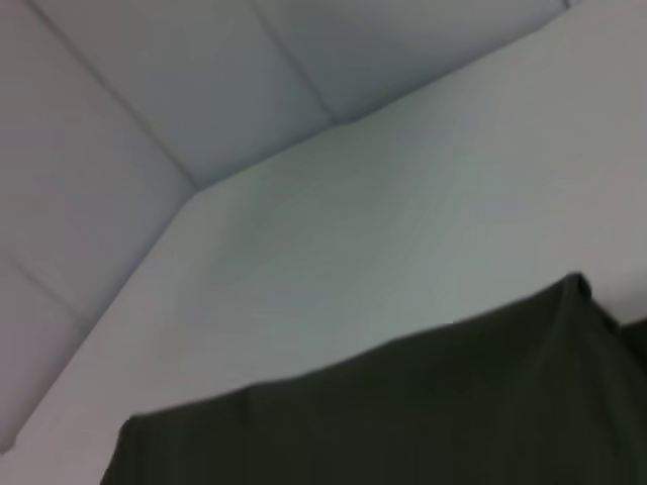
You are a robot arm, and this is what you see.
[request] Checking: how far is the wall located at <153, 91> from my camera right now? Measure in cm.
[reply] The camera sees the wall located at <153, 91> at a depth of 110.7 cm.
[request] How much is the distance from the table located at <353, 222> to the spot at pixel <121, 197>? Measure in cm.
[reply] A straight line from the table located at <353, 222> to the spot at pixel <121, 197> would be 57.5 cm long.
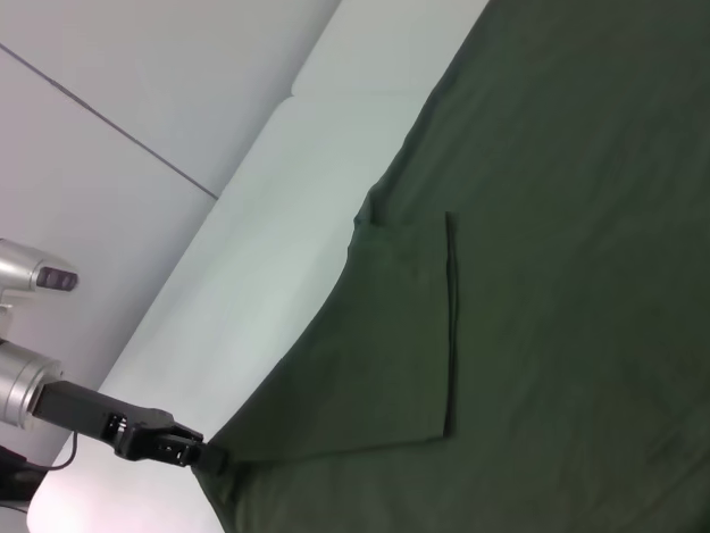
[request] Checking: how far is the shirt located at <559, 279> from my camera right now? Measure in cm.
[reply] The camera sees the shirt located at <559, 279> at a depth of 42.6 cm.
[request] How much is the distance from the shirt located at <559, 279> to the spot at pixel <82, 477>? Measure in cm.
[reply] A straight line from the shirt located at <559, 279> to the spot at pixel <82, 477> would be 57.1 cm long.
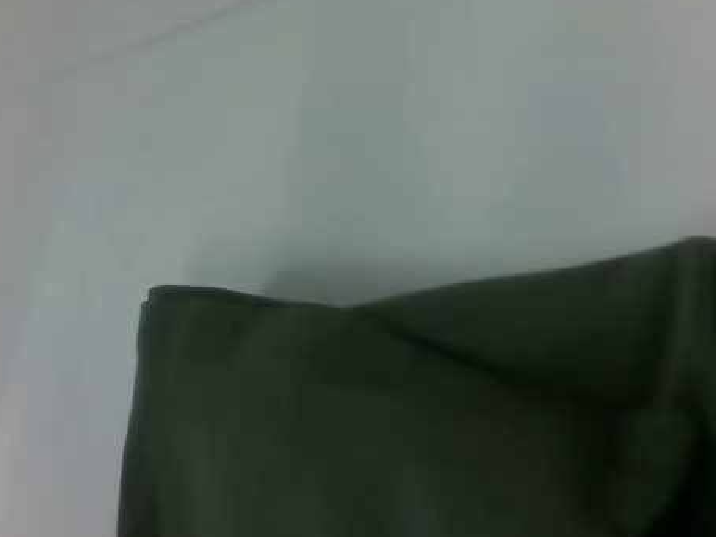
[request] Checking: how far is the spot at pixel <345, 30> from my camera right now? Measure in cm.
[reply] The camera sees the spot at pixel <345, 30> at a depth of 40.1 cm.
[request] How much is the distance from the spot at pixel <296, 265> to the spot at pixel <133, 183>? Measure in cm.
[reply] A straight line from the spot at pixel <296, 265> to the spot at pixel <133, 183> would be 13.6 cm long.
